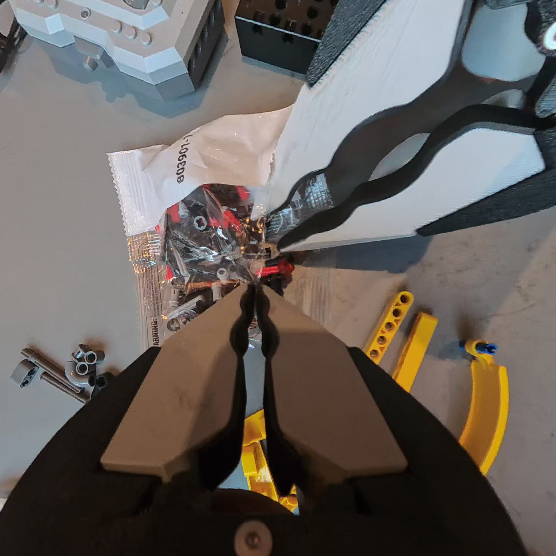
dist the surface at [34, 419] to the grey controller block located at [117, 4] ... 8.8 inches
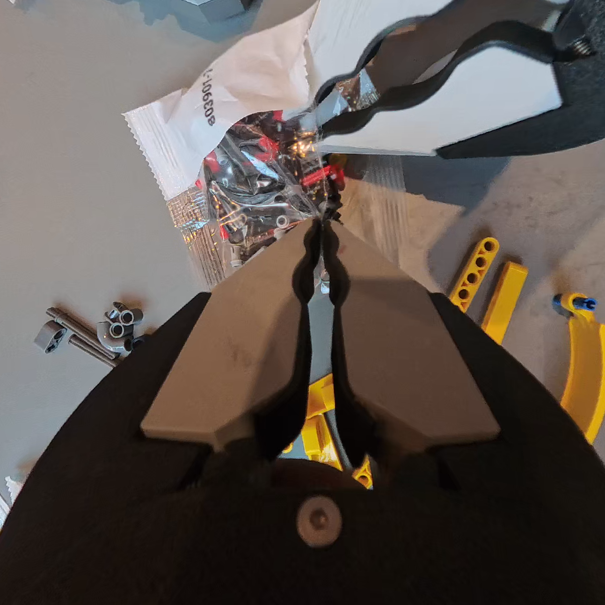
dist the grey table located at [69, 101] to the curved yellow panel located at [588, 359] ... 10.9 inches
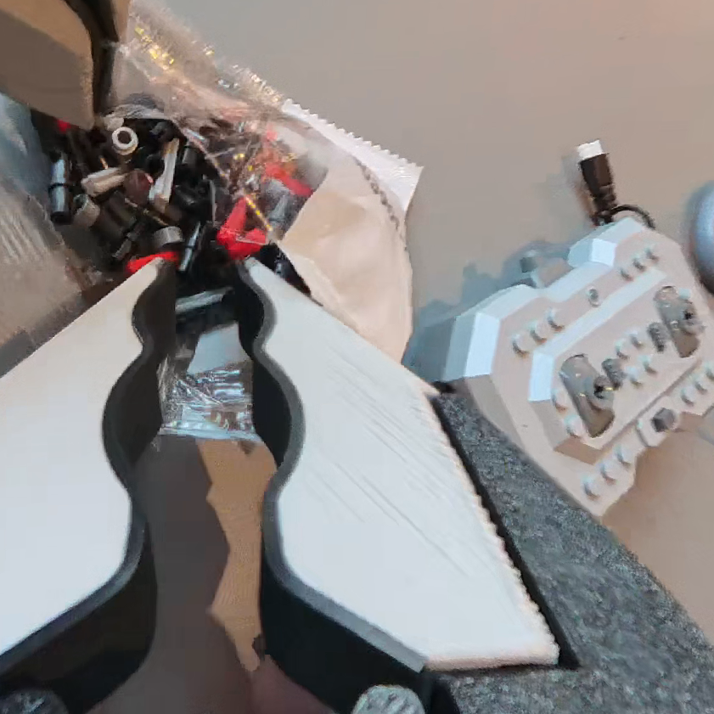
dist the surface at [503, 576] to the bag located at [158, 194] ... 4.1 inches
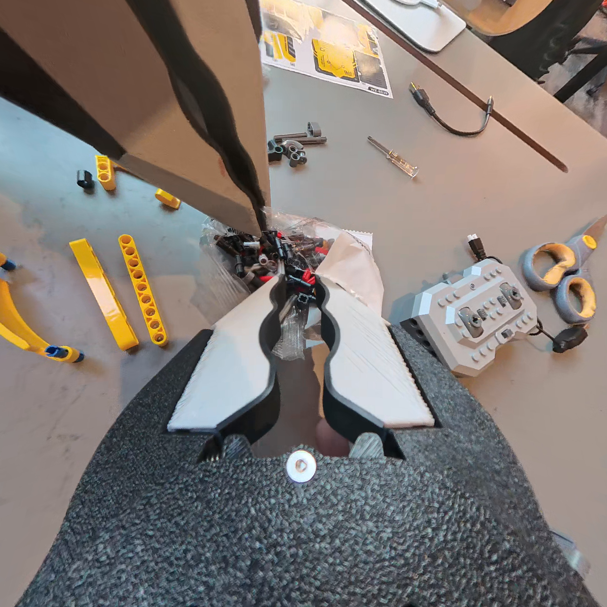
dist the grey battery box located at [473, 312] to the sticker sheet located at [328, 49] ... 12.8 inches
